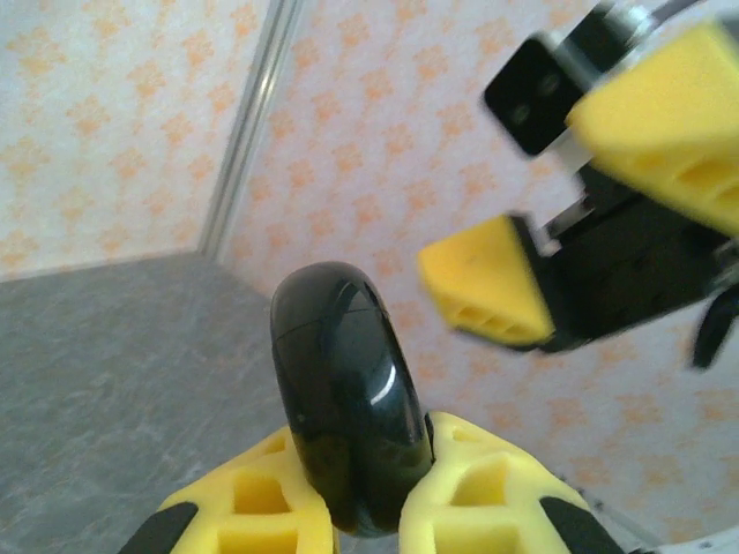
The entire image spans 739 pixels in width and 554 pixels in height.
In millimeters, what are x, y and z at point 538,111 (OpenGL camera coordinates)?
(78, 74, -201)

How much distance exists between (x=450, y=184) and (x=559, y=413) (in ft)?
1.26

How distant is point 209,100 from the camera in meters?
0.74

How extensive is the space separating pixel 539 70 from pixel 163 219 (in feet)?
2.38

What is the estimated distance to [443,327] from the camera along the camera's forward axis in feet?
2.42

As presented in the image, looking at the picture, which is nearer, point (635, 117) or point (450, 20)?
point (635, 117)

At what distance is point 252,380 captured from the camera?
607 millimetres

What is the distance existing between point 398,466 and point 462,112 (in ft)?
2.22

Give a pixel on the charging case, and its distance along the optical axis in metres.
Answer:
(346,369), 0.062 metres

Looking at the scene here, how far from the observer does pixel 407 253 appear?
2.440 feet

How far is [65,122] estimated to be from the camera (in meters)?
0.56

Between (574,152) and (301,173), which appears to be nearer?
(574,152)

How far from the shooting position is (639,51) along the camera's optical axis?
186 mm

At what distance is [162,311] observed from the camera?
2.164ft

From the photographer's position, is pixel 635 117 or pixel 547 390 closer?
pixel 635 117

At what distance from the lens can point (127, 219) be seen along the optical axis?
0.72 meters

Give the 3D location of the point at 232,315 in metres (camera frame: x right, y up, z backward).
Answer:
(-0.209, -0.060, -0.724)

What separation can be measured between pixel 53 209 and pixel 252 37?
40.5 cm
